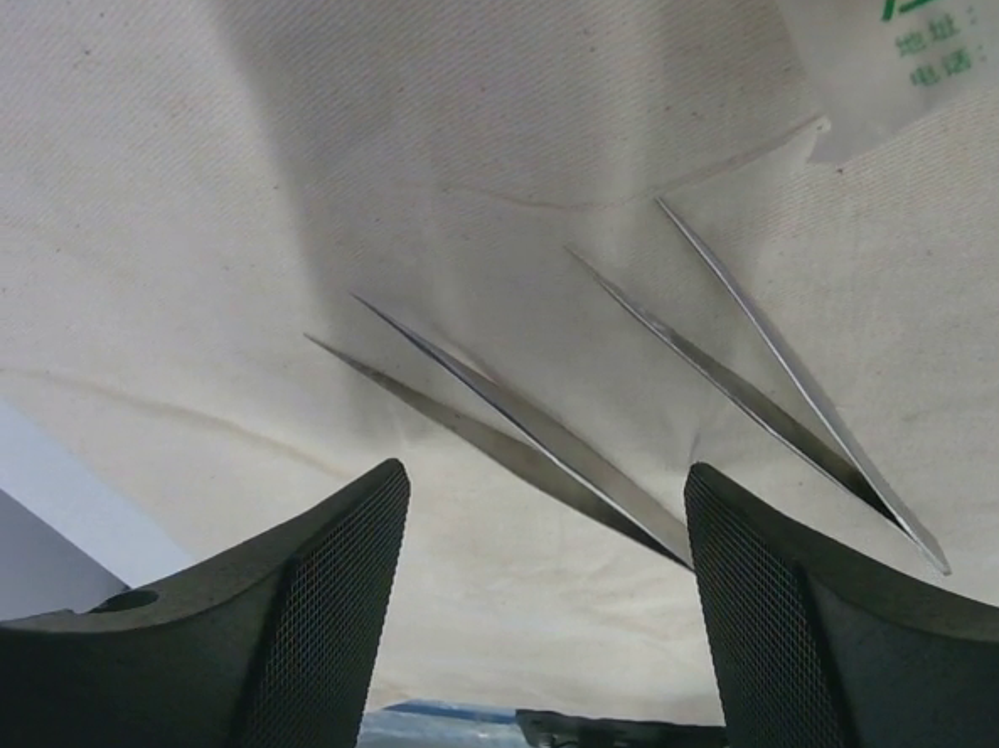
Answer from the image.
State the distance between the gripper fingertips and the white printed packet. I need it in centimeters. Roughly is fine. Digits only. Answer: 11
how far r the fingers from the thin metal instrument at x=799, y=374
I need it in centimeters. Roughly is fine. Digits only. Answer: 6
